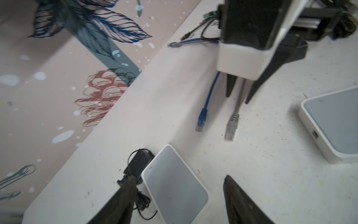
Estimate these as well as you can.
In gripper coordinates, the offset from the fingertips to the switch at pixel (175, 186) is 0.3 centimetres left, 8.7 centimetres down and 5.5 centimetres forward.
